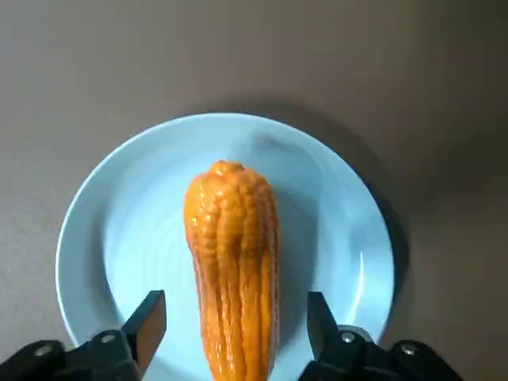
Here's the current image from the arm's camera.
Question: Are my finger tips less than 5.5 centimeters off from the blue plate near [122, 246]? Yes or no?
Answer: No

